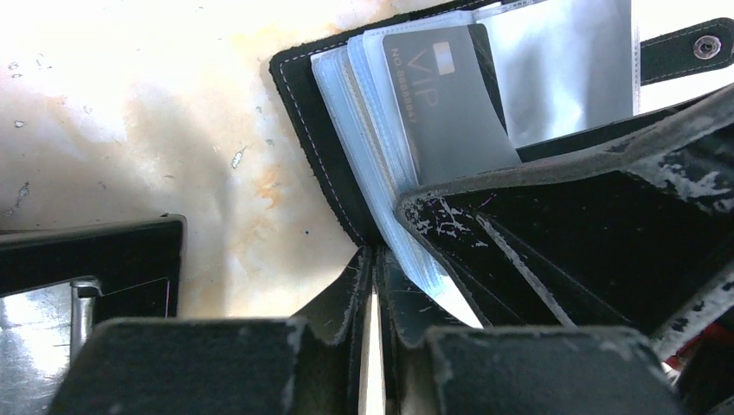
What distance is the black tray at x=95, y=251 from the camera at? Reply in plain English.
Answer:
The black tray at x=95, y=251 appears at a camera distance of 7.9 centimeters.
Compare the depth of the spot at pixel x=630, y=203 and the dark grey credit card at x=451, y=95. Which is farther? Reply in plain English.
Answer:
In terms of distance to the camera, between the spot at pixel x=630, y=203 and the dark grey credit card at x=451, y=95 the larger belongs to the dark grey credit card at x=451, y=95.
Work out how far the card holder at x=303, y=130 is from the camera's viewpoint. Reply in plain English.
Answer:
From the lens, the card holder at x=303, y=130 is about 13.4 centimeters away.
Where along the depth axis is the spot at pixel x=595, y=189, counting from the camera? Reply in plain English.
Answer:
The spot at pixel x=595, y=189 sits 7.7 centimeters from the camera.
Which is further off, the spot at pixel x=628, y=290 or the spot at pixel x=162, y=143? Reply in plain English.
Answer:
In terms of distance to the camera, between the spot at pixel x=628, y=290 and the spot at pixel x=162, y=143 the larger belongs to the spot at pixel x=162, y=143.
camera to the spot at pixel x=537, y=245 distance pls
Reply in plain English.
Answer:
From the lens, the spot at pixel x=537, y=245 is about 9.4 centimeters away.
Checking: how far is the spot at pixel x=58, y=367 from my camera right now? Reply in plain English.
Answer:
The estimated depth of the spot at pixel x=58, y=367 from the camera is 11.8 centimeters.
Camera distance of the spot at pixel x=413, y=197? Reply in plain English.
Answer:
The estimated depth of the spot at pixel x=413, y=197 from the camera is 12.3 centimeters.
